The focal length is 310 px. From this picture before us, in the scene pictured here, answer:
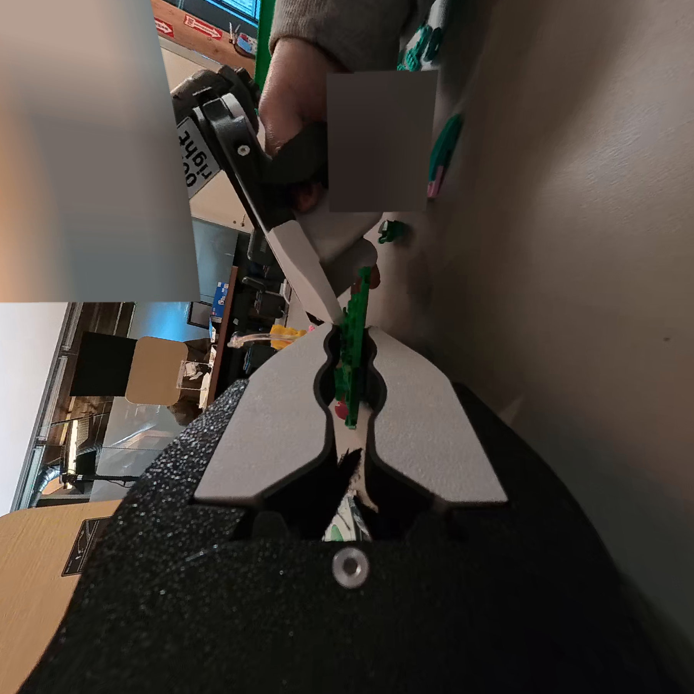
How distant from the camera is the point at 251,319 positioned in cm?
200.0

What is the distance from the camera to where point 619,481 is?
0.245ft

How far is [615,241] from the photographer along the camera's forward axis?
86 millimetres

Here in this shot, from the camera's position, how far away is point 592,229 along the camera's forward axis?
92 millimetres

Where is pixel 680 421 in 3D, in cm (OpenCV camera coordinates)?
(7.3, 1.6, 6.7)

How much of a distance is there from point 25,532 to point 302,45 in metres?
0.659

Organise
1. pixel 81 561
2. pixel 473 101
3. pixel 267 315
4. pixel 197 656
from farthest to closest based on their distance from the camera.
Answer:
pixel 267 315
pixel 81 561
pixel 473 101
pixel 197 656

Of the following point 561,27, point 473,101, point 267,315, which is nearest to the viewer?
point 561,27

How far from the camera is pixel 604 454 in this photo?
0.079m

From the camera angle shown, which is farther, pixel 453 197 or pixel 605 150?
pixel 453 197

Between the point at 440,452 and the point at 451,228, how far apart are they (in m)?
0.124

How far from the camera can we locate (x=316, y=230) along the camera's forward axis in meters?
0.152

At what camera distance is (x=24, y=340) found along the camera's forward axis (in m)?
3.120

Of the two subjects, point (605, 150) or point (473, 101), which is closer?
point (605, 150)

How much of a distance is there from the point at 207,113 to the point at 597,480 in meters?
0.211

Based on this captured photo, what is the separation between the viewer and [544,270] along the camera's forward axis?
104 mm

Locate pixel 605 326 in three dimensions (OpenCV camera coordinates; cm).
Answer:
(7.0, -0.6, 8.4)

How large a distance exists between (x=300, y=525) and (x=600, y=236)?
0.167 meters

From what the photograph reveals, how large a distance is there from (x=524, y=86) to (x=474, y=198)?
1.72 inches

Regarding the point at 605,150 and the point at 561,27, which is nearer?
the point at 605,150

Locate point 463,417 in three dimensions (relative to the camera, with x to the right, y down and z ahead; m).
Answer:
(0.031, 0.019, 0.082)

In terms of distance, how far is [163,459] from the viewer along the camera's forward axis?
71mm
